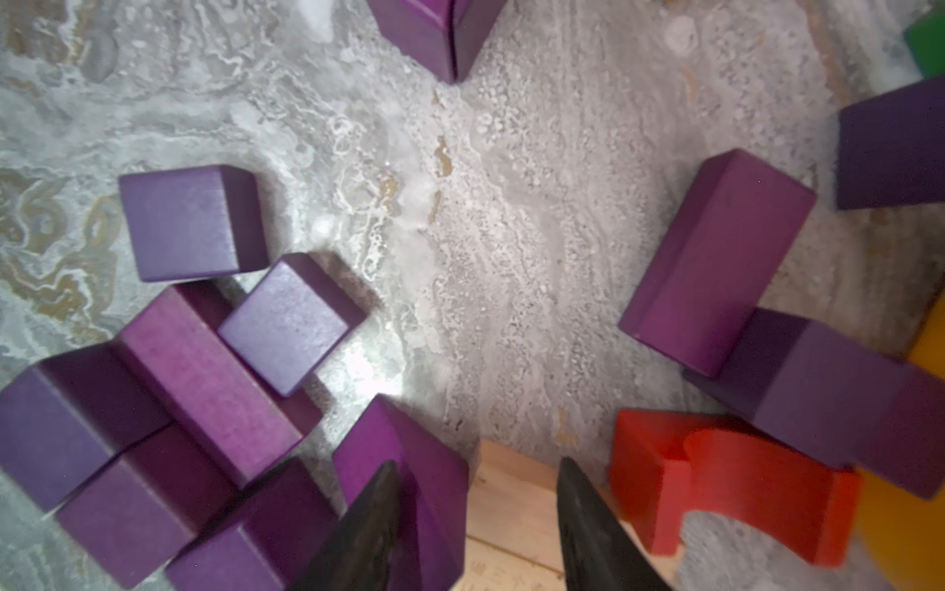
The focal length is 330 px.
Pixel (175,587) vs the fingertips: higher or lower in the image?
lower
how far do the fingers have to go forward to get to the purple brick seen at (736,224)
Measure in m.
0.032
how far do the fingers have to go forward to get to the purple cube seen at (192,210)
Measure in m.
0.031
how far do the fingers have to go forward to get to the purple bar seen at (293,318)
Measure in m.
0.022
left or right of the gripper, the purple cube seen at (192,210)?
left
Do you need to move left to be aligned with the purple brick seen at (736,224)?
no
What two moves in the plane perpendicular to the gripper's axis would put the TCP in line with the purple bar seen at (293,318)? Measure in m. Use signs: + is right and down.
-0.054, -0.036
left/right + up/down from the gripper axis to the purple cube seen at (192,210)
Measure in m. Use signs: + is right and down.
-0.082, -0.064
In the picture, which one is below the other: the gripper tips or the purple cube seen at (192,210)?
the gripper tips
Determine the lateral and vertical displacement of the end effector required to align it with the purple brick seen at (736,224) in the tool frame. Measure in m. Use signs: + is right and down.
0.076, -0.060
